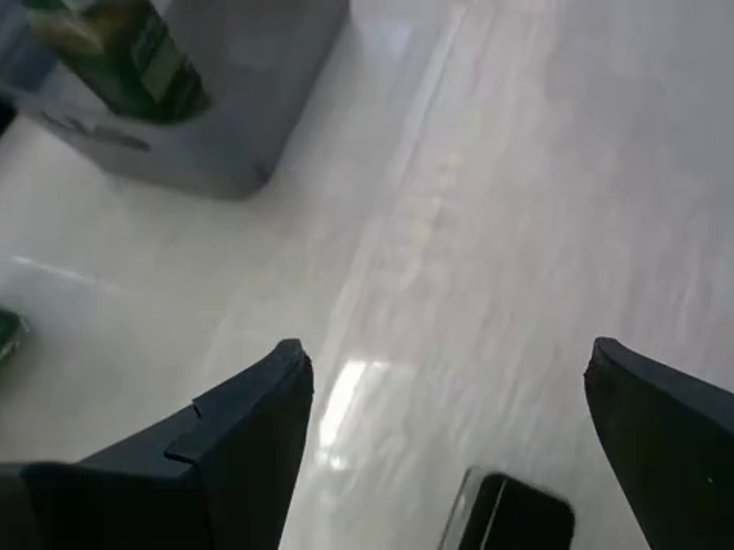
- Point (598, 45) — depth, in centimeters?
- Approximately 31.5 centimeters
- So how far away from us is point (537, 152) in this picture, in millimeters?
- Approximately 290 millimeters
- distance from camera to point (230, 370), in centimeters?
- Approximately 26.2 centimeters
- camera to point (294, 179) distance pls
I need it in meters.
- Approximately 0.301 meters
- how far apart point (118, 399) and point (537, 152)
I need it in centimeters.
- Approximately 27.0 centimeters
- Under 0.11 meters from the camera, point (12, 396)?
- Nope
